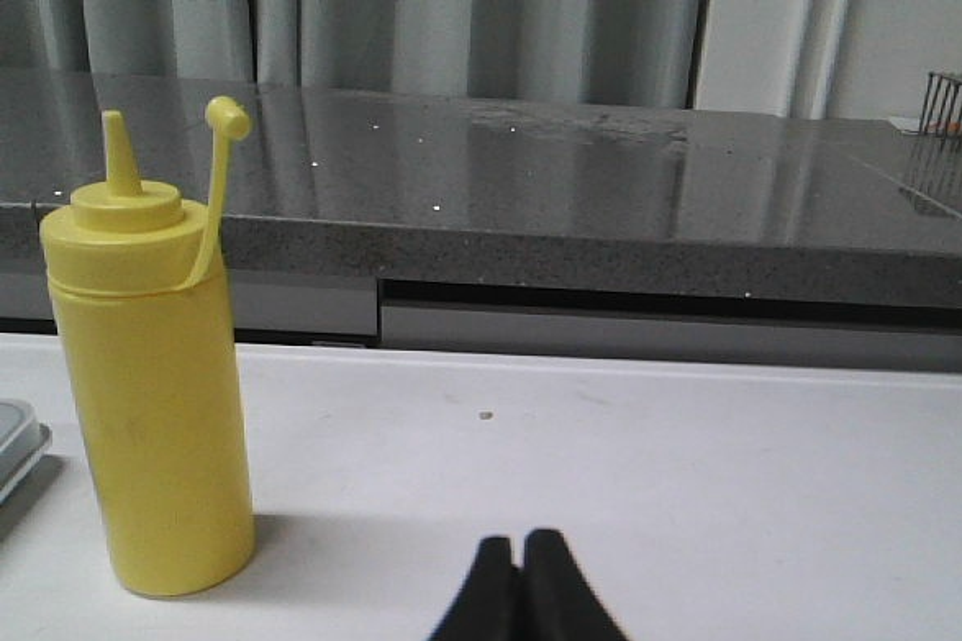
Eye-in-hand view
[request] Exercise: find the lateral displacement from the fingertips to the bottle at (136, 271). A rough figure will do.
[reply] Left: 14 cm
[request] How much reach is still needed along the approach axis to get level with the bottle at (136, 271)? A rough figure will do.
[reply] 19 cm
